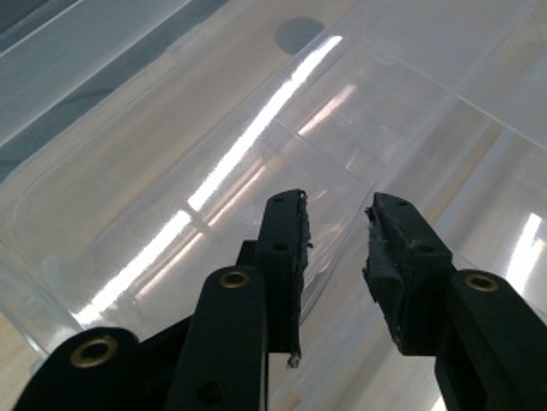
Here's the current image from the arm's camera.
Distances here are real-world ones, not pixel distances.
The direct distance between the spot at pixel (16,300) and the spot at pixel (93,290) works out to 5.3cm.
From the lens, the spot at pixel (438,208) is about 26.9cm away.
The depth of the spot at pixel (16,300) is 26.9cm.
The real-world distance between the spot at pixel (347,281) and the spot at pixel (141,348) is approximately 20.6cm.
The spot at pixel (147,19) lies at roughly 34.9cm from the camera.
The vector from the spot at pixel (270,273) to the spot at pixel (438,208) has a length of 22.7cm.
